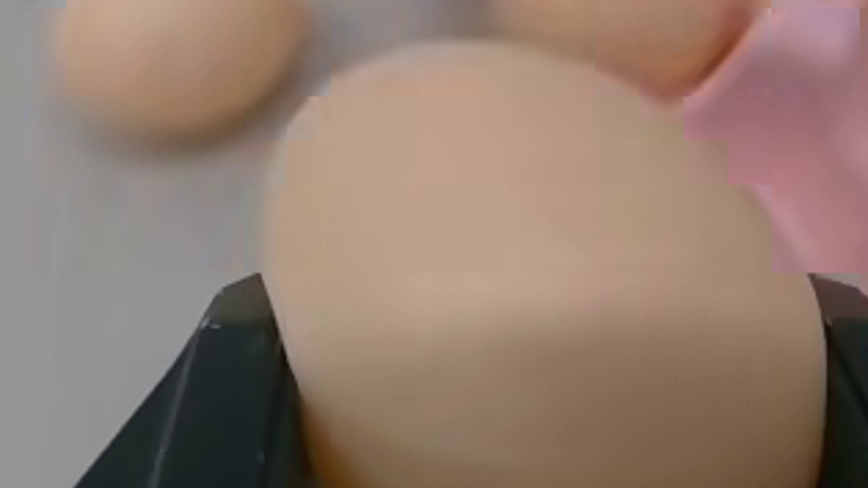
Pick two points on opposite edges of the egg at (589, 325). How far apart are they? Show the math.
Actual size ≈ 3.6 cm
Edge pixels: (304, 399), (792, 273)
Apparent size = sqrt((792 - 304)^2 + (399 - 273)^2) = 504 px
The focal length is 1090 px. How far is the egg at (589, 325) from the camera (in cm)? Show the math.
Distance from the camera = focal length * actual size / apparent size = 1090 * 3.6 / 504 = 7.8 cm
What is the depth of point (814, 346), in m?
0.076
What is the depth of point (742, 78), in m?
0.181
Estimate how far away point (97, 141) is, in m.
0.207
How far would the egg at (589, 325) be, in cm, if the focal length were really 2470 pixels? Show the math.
Distance from the camera = focal length * actual size / apparent size = 2470 * 3.6 / 504 = 17.6 cm
